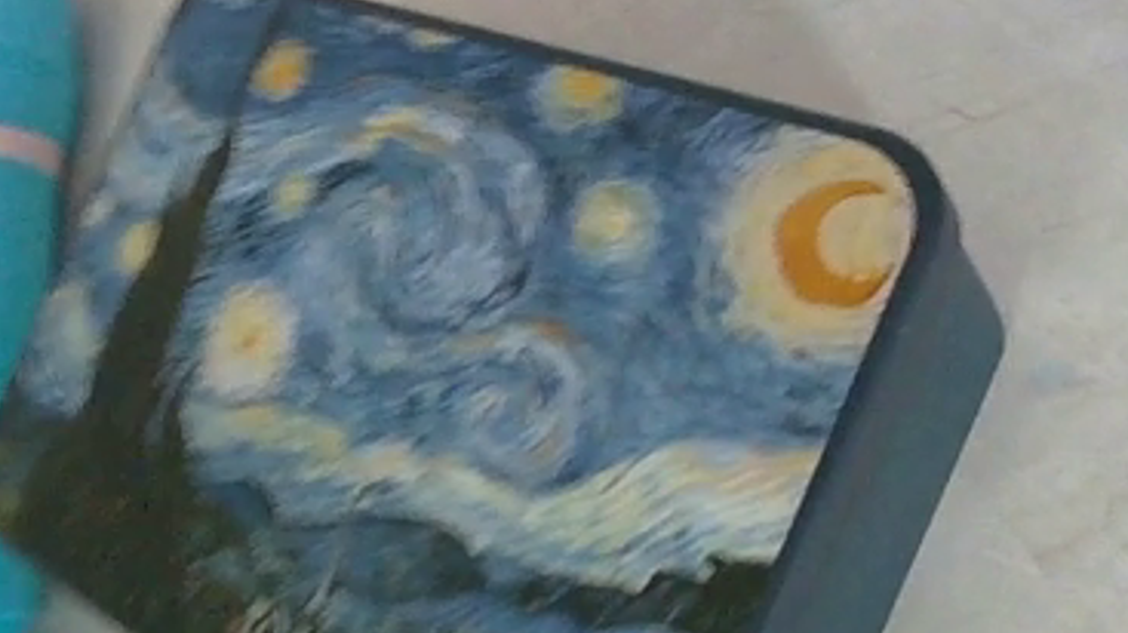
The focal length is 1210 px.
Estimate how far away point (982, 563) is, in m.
0.231
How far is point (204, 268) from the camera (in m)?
0.235
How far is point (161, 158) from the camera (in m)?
0.248
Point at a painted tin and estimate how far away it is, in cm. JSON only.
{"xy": [533, 447], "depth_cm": 19.3}
